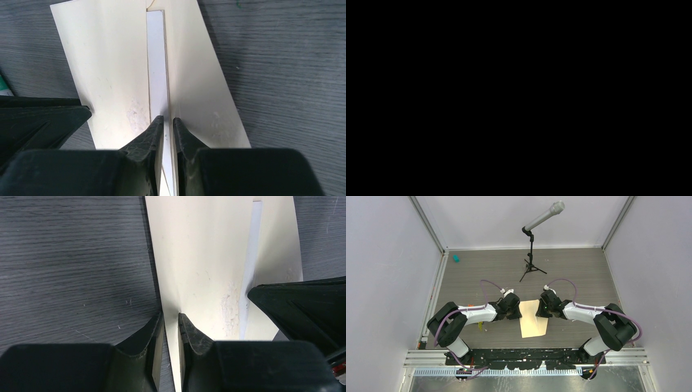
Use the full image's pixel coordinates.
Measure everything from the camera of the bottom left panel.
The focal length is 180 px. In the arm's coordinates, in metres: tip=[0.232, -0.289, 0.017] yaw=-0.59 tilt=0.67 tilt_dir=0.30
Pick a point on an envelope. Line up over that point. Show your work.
Envelope: at (200, 248)
Going straight down, the gripper lands at: (168, 314)
Error right in the picture ≈ 0.027 m
Error up in the picture ≈ 0.054 m
Picture right, in the arm's axes = (cos(yaw), sin(yaw)) = (cos(-0.59), sin(-0.59)) = (0.831, -0.556)
Picture up, in the arm's axes = (-sin(yaw), cos(yaw)) = (0.556, 0.831)
Move = error right · picture right + error up · picture up = 0.027 · (0.831, -0.556) + 0.054 · (0.556, 0.831) = (0.052, 0.030) m
New position = tip + move = (0.232, -0.289) + (0.052, 0.030) = (0.284, -0.259) m
Length of the move = √(0.052² + 0.030²) = 0.060 m
Lined up to begin with (within 0.02 m)? 0.060 ≥ 0.02, so no
